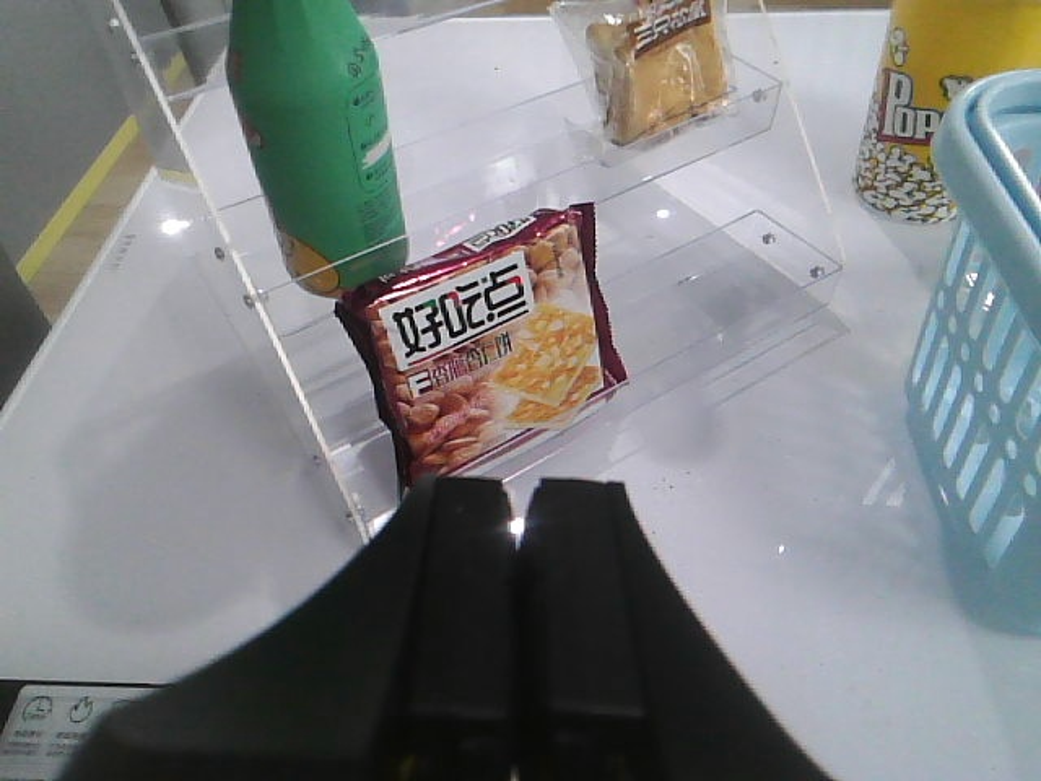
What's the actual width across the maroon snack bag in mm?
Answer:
135 mm
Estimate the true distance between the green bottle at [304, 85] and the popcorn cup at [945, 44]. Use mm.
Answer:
399 mm
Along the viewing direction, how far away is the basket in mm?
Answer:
379 mm
